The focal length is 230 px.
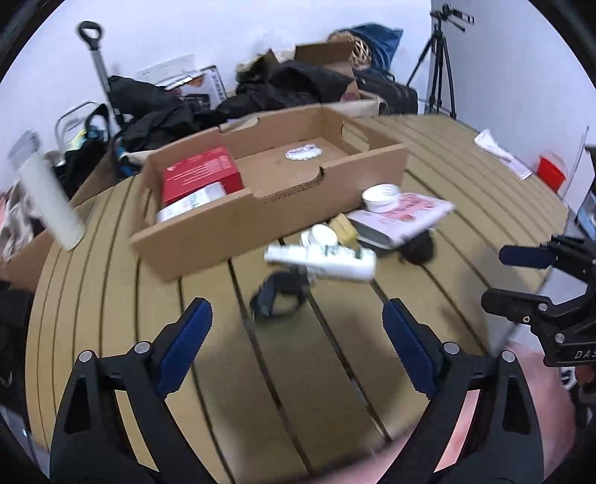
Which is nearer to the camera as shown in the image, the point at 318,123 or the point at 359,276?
the point at 359,276

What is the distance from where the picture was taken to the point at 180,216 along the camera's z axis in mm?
175

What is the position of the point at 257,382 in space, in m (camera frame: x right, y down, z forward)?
(-0.029, 0.110, 0.148)

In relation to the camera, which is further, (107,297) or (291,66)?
(291,66)

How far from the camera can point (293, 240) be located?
0.244 meters

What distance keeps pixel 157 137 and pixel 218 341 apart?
561 mm

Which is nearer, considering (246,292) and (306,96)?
(246,292)

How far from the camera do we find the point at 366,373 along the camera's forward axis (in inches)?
5.80

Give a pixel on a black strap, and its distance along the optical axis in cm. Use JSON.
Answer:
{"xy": [278, 294], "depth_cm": 19.9}

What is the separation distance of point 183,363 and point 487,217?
380mm

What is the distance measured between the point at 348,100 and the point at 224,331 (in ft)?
2.368

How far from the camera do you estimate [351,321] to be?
178 mm

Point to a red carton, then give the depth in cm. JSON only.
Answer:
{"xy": [201, 175], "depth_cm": 27.5}

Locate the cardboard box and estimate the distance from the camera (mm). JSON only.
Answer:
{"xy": [298, 194], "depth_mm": 211}

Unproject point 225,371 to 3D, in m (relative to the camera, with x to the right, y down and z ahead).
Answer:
(-0.055, 0.106, 0.154)

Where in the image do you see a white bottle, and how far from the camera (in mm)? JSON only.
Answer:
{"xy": [328, 261], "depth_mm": 192}

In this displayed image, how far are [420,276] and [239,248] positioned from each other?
184 millimetres

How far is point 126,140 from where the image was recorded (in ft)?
1.413

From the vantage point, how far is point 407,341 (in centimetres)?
7.7

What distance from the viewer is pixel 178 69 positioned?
25.43 inches

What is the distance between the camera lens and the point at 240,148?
14.25 inches
